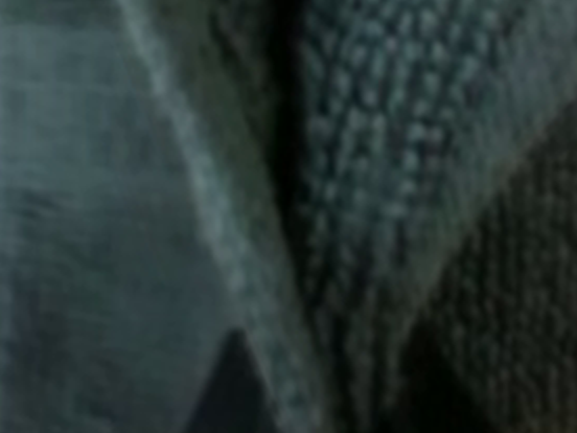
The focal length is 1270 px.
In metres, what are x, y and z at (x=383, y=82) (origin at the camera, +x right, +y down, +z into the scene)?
(0.008, -0.012, 0.111)

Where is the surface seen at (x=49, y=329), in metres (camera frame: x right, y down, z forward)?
(-0.030, 0.014, 0.157)

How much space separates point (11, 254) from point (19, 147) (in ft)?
0.04

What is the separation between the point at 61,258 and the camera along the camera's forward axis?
0.15 metres

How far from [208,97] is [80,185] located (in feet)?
0.15

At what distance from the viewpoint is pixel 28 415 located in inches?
6.36

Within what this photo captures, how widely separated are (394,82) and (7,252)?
68 millimetres

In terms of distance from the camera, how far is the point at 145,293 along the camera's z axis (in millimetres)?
151

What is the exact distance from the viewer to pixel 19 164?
0.514ft

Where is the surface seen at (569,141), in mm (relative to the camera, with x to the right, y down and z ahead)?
(28, -8, 128)

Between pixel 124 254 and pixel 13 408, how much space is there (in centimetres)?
2.7

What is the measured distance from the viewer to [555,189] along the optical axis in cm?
12.9

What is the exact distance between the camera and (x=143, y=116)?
14.8 cm

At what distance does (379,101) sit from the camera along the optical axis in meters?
0.11

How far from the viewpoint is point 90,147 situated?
0.15m

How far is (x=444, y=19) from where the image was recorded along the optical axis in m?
0.11
